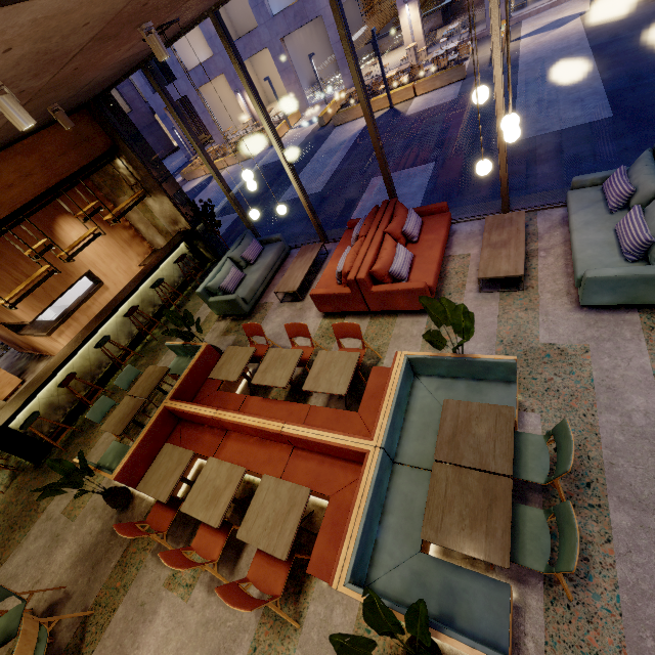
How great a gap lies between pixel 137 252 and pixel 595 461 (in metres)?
12.1

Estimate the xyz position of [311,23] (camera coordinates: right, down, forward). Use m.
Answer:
(-1.10, -21.02, 22.61)

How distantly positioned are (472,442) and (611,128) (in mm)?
8499

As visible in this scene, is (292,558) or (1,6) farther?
(292,558)

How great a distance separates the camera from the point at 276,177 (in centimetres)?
1502

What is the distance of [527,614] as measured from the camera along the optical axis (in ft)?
8.82

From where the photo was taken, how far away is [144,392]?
5.69 m

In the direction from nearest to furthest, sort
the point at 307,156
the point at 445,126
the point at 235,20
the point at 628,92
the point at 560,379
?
the point at 560,379 < the point at 628,92 < the point at 445,126 < the point at 307,156 < the point at 235,20

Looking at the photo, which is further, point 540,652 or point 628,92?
point 628,92

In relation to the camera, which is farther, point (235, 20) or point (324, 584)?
point (235, 20)

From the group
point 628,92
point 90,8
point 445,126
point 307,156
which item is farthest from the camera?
point 307,156

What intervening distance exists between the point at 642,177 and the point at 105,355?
10.6m

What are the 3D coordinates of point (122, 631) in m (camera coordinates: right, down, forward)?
(-2.45, 3.64, 3.92)

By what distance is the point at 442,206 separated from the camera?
6129mm

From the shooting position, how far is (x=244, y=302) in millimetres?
7211

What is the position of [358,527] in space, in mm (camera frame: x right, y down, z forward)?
(275, 1765, 2889)

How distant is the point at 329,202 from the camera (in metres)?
10.8

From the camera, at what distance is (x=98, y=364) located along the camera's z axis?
26.1ft

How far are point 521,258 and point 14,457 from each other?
1107cm

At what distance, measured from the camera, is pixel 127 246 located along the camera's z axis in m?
10.3

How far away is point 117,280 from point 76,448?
5311mm

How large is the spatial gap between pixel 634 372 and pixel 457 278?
2625mm

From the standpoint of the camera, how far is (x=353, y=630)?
3.06 meters
